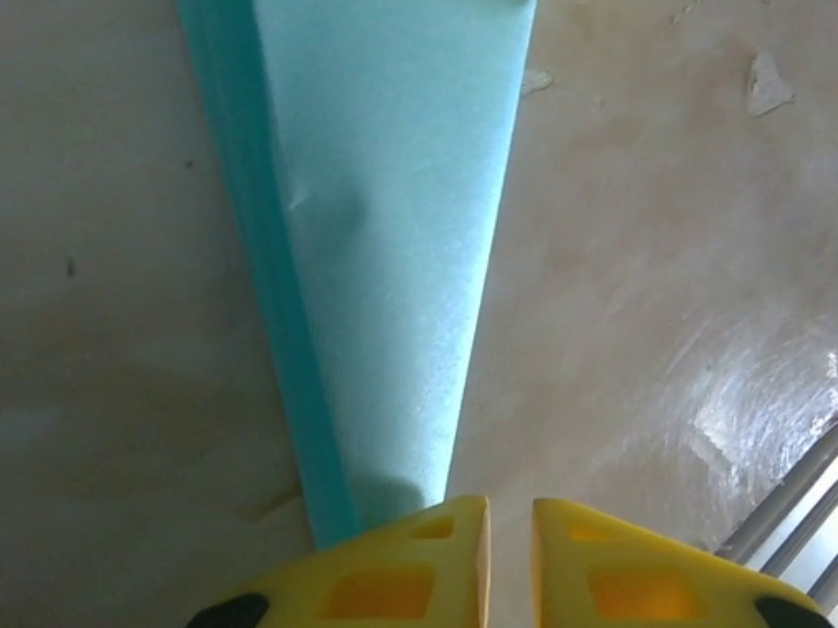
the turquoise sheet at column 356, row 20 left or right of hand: left
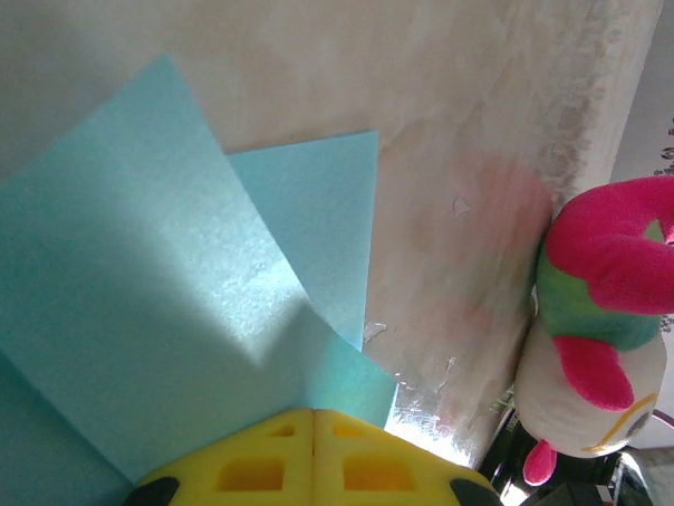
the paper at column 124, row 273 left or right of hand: left
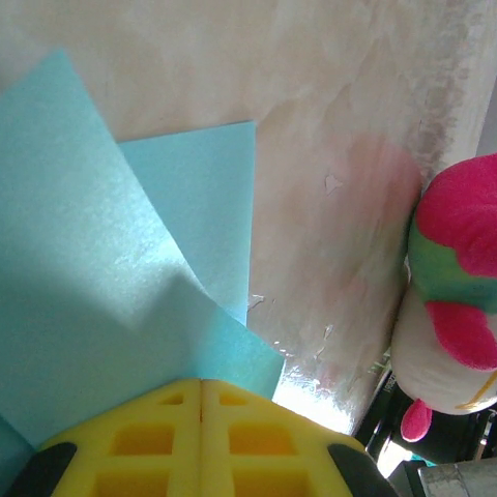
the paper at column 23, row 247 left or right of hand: left
